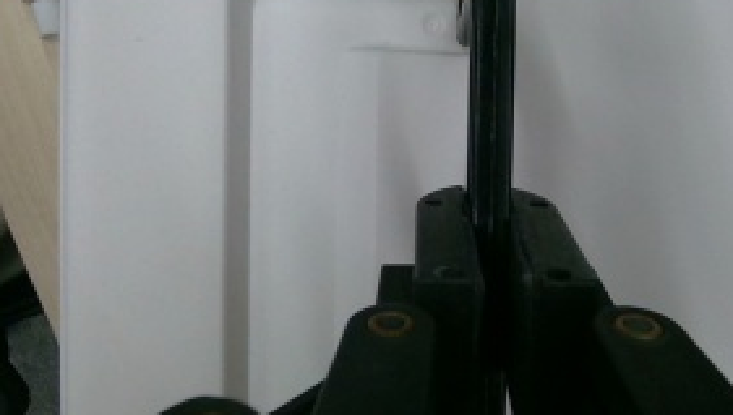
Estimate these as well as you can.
From where the camera stands, is the surface at (x=546, y=233) or the surface at (x=616, y=1) closer? Answer in JSON.
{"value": "surface at (x=546, y=233)"}

What's the range from the camera to the surface at (x=35, y=411) (meters)? Round it. Answer in JSON.
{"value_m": 0.96}

Could you tell me how far apart the surface at (x=35, y=411) and the surface at (x=616, y=1) really are (meters)? Round it. Answer in JSON.
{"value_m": 1.07}

closer one? the surface at (x=413, y=364) / the surface at (x=648, y=272)
Answer in JSON.
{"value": "surface at (x=413, y=364)"}

